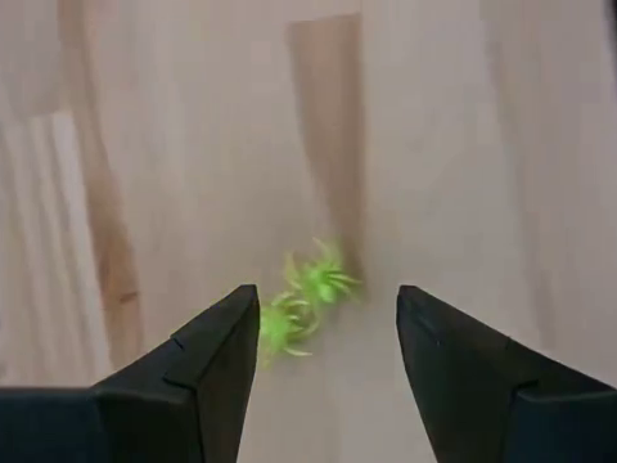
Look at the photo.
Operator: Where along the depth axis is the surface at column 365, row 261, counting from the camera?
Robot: ~17.5 centimetres
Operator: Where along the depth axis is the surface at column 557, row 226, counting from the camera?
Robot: ~17.7 centimetres
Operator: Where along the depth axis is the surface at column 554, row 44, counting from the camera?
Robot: ~17.8 centimetres
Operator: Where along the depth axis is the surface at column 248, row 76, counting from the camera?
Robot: ~17.5 centimetres
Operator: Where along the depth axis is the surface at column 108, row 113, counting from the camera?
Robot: ~17.3 centimetres
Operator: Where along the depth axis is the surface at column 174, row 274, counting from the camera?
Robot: ~17.2 centimetres
